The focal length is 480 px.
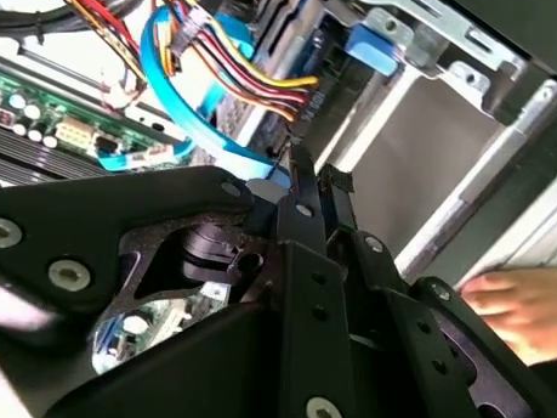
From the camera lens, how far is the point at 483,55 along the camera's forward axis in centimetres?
15.4

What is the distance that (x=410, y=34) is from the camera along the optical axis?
6.20 inches

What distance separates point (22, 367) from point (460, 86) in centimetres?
16.2

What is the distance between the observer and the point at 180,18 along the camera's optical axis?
14.9 centimetres

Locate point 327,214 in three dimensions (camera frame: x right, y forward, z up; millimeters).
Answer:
(14, 142, -2)

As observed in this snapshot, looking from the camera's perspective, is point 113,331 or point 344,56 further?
point 113,331

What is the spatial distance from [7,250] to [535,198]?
0.177 metres

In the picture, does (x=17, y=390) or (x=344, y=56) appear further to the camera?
(x=344, y=56)

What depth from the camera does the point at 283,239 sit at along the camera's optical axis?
10.4cm

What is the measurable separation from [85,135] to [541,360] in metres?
0.437

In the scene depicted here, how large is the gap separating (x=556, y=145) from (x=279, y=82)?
0.100m

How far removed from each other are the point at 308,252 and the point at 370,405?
3.3 centimetres

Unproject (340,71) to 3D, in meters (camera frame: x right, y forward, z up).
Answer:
(0.021, 0.165, 0.047)

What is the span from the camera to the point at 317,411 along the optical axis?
0.211ft

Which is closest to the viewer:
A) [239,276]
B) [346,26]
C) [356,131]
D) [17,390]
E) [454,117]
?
[17,390]

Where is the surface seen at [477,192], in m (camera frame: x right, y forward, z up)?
(0.076, 0.183, 0.006)

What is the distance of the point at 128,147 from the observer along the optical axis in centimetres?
31.8

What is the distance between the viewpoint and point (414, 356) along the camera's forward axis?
0.084 meters

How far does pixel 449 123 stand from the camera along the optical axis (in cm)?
22.9

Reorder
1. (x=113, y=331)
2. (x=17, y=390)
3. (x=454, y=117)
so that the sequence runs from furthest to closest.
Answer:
(x=113, y=331), (x=454, y=117), (x=17, y=390)

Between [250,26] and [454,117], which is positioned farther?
[250,26]

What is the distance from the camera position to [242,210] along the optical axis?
108 mm

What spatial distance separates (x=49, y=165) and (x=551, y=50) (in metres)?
0.289
